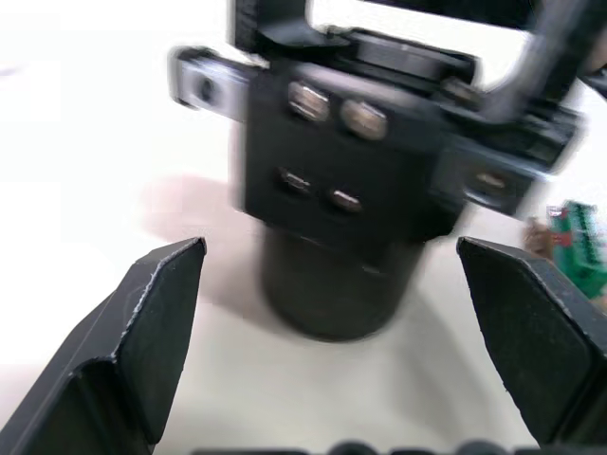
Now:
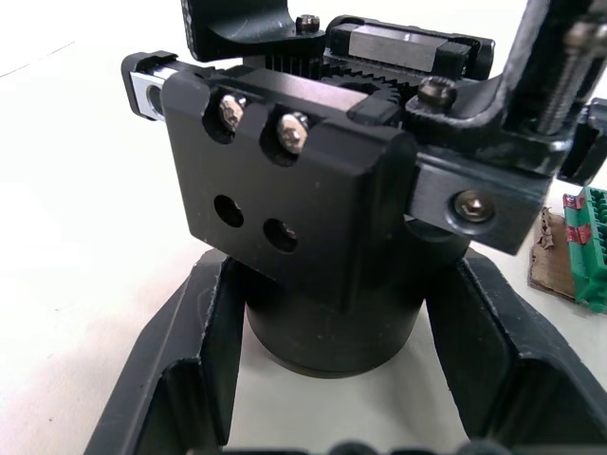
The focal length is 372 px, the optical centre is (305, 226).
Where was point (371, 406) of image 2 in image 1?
[375, 373]
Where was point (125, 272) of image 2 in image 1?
[147, 245]
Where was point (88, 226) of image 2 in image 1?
[111, 203]
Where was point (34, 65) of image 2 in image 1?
[53, 57]
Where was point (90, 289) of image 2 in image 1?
[114, 258]
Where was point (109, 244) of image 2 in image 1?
[131, 220]
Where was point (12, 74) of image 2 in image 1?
[31, 63]
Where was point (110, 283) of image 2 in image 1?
[133, 254]
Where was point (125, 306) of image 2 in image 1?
hidden
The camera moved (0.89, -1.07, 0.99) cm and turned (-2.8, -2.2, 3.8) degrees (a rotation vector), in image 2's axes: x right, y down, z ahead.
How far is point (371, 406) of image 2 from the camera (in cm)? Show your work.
Same point in image 1: (375, 373)
Lens distortion: small
With the camera's turn undone = (375, 373) rotated by (2.8, 2.2, -3.8) degrees = (397, 348)
Parallax in y = 348 - 406 = -58 px
Pixels from centre = 348 - 226 = 122 px
Depth = (focal length * move down - pixels from centre * move ahead) / parallax = (372 * (-1.07) - 122 * 0.99) / (-58) = (-398.04 - 120.78) / (-58) = -518.82 / (-58) = 8.9 cm
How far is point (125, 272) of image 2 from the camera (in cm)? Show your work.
Same point in image 1: (147, 245)
Lens distortion: small
With the camera's turn undone = (147, 245) rotated by (2.8, 2.2, -3.8) degrees = (165, 236)
Parallax in x = 165 - 125 = 40 px
Pixels from centre = 165 - 305 = -140 px
Depth = (focal length * move right - pixels from centre * move ahead) / parallax = (372 * 0.89 - (-140) * 0.99) / 40 = (331.08 - (-138.6)) / 40 = 469.68 / 40 = 11.7 cm
